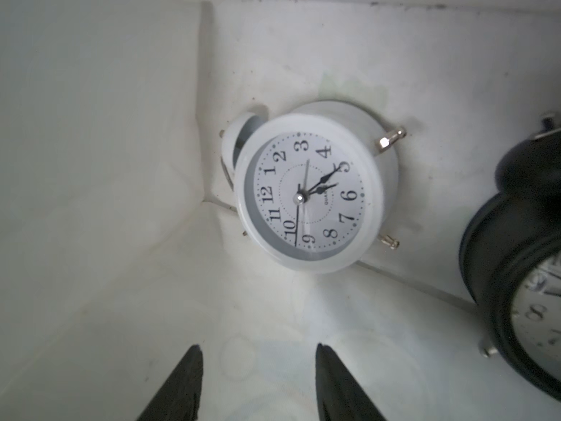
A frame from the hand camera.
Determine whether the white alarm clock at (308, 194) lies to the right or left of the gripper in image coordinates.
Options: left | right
right
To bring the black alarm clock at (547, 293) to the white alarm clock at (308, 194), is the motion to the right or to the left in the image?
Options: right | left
left
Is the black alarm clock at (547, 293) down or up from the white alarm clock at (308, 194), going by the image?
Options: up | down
down
